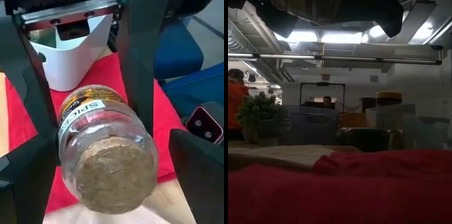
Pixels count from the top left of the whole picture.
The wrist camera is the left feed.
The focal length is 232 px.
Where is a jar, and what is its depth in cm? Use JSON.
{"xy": [103, 146], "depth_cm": 8.4}
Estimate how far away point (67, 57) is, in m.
0.30
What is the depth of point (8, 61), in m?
0.12
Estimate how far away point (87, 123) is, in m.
0.10
